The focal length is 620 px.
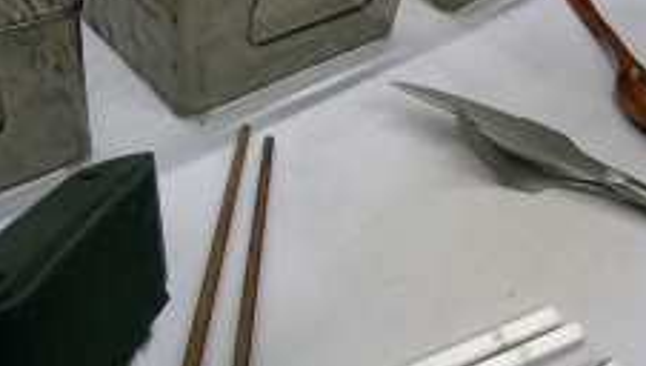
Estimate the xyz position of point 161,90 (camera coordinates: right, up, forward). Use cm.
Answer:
(-7.6, 4.5, 30.1)

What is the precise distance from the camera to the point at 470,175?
0.305m

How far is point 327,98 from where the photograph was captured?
0.327 metres

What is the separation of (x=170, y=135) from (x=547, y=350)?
18.9cm

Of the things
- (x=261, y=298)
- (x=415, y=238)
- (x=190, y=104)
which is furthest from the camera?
(x=190, y=104)

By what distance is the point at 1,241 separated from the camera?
73 mm

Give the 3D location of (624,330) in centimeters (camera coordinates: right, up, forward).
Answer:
(12.8, -6.2, 25.8)

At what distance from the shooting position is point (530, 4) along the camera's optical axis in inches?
17.02

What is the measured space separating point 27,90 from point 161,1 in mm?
66

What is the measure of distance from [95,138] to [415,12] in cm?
21.9

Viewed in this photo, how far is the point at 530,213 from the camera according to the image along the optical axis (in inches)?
11.59

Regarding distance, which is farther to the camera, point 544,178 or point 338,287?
point 544,178

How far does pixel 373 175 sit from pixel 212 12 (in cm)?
10.4

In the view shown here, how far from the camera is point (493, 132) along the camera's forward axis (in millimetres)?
305

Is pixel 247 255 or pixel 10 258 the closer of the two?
pixel 10 258

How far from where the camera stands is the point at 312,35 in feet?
1.043

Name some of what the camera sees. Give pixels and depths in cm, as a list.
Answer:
- brown chopsticks [247, 281]: 24.6 cm

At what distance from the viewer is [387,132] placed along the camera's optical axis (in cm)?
31.7
